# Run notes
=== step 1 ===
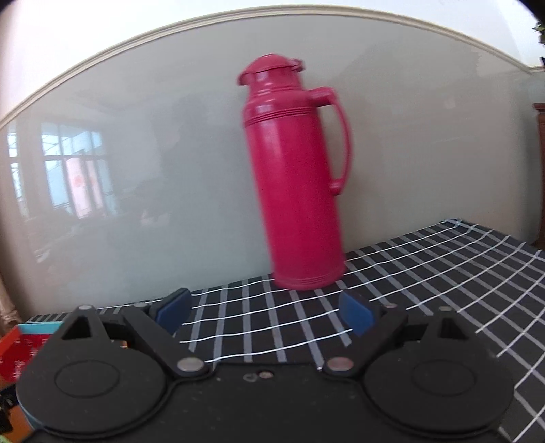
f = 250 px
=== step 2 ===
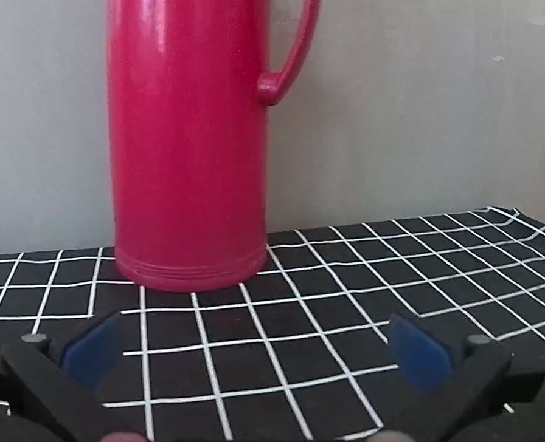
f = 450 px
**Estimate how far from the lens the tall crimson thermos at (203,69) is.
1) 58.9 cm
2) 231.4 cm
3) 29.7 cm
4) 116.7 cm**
3) 29.7 cm

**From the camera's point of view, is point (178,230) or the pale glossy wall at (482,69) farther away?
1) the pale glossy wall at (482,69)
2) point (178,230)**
1) the pale glossy wall at (482,69)

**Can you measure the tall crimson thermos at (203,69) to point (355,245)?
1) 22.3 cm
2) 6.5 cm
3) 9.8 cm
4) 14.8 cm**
1) 22.3 cm

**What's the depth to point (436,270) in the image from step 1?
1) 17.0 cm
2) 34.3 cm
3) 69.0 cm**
2) 34.3 cm

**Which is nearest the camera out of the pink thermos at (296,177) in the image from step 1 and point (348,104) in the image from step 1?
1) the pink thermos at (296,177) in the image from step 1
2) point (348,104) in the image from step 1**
1) the pink thermos at (296,177) in the image from step 1

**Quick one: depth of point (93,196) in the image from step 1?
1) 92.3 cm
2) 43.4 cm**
2) 43.4 cm

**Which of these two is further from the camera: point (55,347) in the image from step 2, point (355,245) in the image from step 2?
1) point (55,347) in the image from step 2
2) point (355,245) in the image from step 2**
2) point (355,245) in the image from step 2

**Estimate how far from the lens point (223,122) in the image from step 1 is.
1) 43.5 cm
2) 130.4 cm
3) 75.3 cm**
1) 43.5 cm

